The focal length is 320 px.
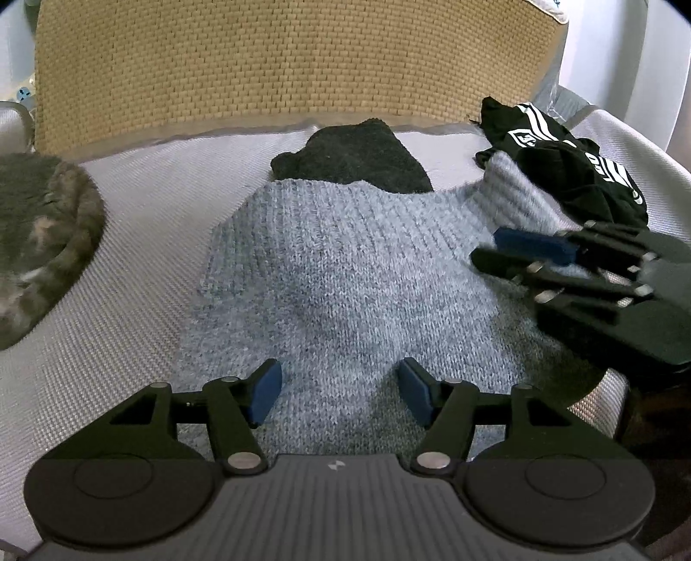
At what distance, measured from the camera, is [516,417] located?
0.235 feet

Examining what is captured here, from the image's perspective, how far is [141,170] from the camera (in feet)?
1.26

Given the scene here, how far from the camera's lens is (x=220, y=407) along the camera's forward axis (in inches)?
3.26

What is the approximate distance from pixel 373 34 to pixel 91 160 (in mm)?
565

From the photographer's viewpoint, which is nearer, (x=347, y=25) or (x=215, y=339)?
(x=215, y=339)

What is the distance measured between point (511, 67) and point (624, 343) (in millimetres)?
719

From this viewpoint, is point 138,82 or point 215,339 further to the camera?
point 138,82

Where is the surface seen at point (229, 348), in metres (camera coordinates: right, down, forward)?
(-0.060, 0.028, 0.157)

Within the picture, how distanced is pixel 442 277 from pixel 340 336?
71 millimetres

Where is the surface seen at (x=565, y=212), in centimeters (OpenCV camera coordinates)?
(34.6, -12.9, 41.8)

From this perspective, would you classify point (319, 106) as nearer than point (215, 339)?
No

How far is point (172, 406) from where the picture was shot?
0.263 feet

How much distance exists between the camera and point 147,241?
0.28 metres

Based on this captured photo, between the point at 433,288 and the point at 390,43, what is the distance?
53.7 centimetres

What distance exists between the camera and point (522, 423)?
0.07m

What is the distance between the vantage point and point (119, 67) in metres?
0.36

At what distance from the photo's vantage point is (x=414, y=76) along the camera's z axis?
508 millimetres

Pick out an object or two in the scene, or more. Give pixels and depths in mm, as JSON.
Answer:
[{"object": "tan woven headboard", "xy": [276, 69], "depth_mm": 454}, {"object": "bed", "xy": [129, 327], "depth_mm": 208}]
